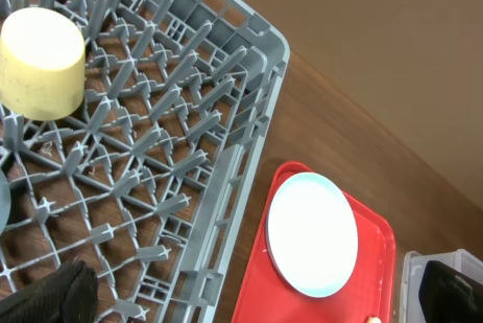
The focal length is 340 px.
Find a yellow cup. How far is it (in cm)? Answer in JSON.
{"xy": [38, 63], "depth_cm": 26.1}
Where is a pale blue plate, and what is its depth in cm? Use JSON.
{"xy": [313, 234], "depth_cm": 52.6}
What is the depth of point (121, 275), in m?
0.352
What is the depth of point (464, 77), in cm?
57.6
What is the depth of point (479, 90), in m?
0.588
